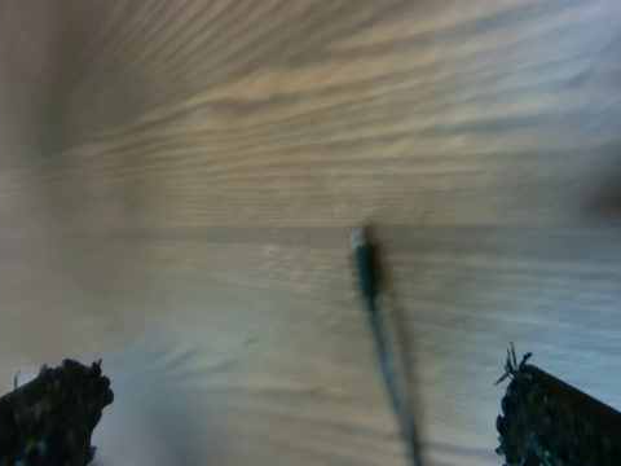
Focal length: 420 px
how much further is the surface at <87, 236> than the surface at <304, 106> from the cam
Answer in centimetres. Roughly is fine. Around 20 cm
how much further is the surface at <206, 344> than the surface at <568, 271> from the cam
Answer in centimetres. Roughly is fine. Around 16 cm
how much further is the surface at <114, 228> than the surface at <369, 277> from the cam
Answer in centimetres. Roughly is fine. Around 16 cm
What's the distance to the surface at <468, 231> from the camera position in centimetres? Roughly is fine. Around 15 cm
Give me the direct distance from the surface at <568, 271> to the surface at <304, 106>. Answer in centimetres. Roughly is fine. Around 12 cm
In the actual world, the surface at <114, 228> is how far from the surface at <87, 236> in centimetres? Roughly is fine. Around 6 cm
